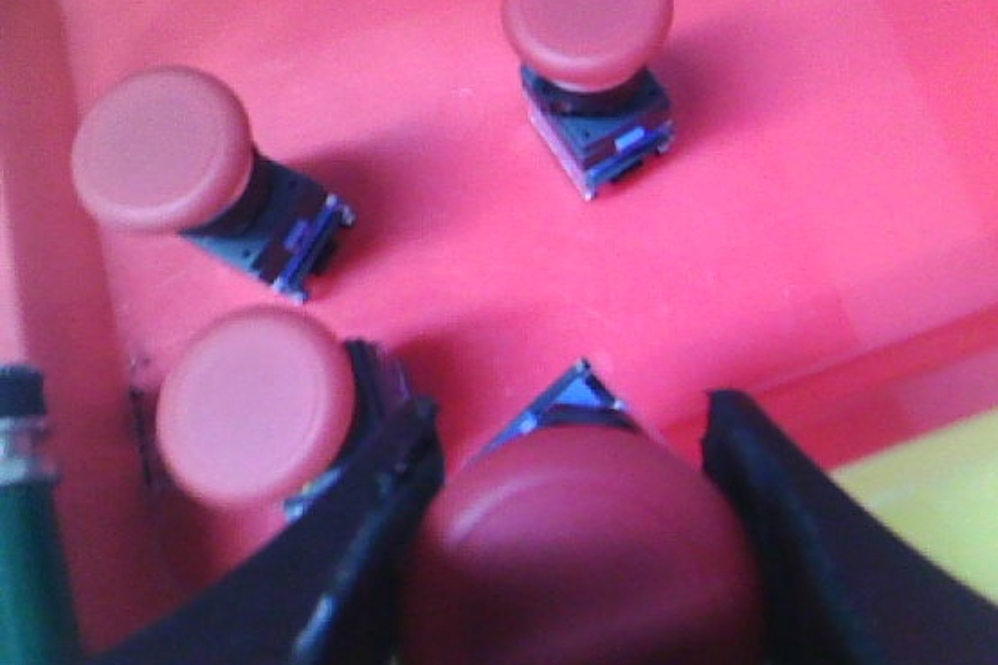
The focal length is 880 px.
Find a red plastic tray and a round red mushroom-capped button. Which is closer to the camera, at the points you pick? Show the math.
Red plastic tray: pixel (887, 236), depth ≈ 25.4 cm
Round red mushroom-capped button: pixel (163, 152), depth ≈ 19.4 cm
Comparison: 19.4 < 25.4
Closer: round red mushroom-capped button
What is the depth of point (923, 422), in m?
0.210
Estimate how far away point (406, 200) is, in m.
0.267
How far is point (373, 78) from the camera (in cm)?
28.1
